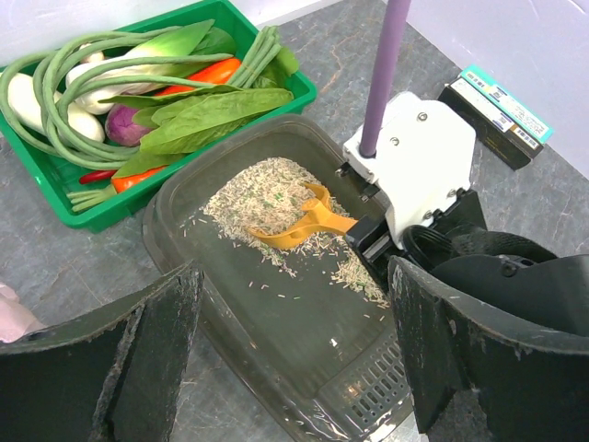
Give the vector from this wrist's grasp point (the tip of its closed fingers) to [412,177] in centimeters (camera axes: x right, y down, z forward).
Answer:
(5.8, -4.2, 2.9)

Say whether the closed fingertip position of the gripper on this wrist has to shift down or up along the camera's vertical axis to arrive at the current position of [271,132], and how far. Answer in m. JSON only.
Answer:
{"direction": "up", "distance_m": 0.126}

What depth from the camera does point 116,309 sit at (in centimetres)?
9.4

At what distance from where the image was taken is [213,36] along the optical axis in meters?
0.520

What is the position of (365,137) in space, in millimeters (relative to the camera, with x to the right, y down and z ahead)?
(30, -39, 165)

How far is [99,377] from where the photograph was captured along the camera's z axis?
73mm

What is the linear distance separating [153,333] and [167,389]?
0.073ft

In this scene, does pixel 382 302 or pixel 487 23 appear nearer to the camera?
pixel 382 302

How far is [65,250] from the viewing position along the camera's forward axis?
426 mm

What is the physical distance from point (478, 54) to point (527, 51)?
92mm

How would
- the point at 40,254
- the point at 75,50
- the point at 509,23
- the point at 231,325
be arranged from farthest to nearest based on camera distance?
the point at 509,23, the point at 75,50, the point at 40,254, the point at 231,325

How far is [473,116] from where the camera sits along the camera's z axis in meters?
0.611

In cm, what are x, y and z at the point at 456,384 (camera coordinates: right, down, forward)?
(3.8, 4.0, 8.7)

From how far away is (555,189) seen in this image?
0.611 metres

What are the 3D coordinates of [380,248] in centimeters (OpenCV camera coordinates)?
(4.9, 1.6, 21.9)

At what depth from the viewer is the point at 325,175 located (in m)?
0.501

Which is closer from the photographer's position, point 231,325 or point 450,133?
point 450,133

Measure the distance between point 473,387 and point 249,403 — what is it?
1.199ft

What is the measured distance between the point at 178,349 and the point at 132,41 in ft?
1.658

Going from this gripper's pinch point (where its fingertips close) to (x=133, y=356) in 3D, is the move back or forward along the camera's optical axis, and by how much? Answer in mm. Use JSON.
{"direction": "back", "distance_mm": 61}

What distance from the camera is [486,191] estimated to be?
0.581 m

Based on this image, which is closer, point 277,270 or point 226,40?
point 277,270

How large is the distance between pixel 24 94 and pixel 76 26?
12.0 cm

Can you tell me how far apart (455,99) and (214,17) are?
0.423 m

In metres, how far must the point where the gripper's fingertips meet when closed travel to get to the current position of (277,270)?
0.314

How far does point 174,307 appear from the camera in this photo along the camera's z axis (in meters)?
0.116

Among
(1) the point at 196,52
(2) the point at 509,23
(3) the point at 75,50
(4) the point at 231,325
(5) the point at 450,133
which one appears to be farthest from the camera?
(2) the point at 509,23
